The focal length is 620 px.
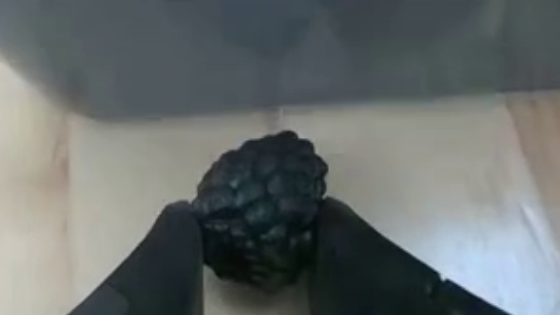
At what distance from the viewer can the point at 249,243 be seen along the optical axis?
100mm

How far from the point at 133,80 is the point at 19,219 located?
3.9cm

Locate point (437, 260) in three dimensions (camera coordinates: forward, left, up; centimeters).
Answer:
(11.4, -2.7, -1.8)

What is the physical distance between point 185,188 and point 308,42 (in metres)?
0.040

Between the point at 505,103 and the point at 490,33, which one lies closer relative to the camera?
the point at 490,33

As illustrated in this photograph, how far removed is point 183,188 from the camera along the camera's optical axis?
0.119 meters

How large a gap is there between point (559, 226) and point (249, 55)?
0.205 feet

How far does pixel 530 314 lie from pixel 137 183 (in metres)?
0.073

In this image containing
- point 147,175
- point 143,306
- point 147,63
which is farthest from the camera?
point 147,175

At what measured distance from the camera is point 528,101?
12.5 centimetres

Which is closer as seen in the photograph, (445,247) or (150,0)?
(150,0)

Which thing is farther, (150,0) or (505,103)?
(505,103)

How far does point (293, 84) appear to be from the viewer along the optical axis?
11.2cm

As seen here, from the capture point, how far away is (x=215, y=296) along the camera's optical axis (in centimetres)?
11.2

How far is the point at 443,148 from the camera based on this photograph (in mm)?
121

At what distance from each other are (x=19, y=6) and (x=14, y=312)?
61mm

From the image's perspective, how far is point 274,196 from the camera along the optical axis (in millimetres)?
102

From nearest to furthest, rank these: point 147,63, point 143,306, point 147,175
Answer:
1. point 143,306
2. point 147,63
3. point 147,175

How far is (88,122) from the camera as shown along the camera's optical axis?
124 millimetres

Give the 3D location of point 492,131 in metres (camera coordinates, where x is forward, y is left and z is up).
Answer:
(0.123, -0.039, 0.005)

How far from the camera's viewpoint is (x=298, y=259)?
0.105 m

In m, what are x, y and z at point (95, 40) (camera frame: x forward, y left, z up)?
(0.089, 0.028, 0.017)

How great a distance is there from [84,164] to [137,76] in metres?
0.028
